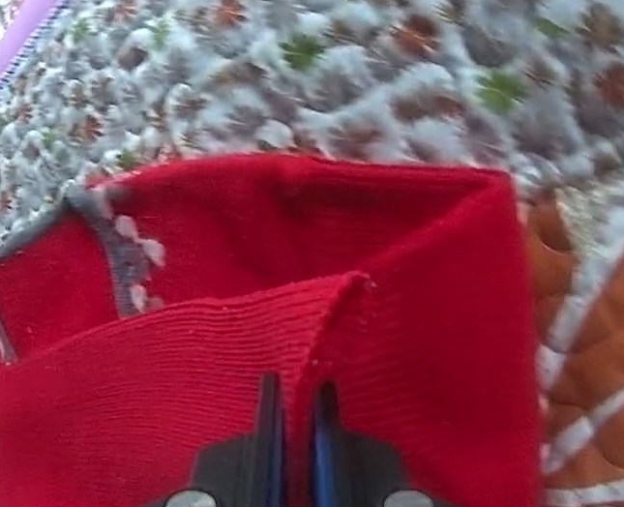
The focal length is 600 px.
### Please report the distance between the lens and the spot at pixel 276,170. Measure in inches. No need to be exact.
7in

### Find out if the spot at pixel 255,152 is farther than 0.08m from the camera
Yes

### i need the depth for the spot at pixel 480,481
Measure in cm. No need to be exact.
15cm

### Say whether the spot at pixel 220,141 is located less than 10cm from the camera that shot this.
No

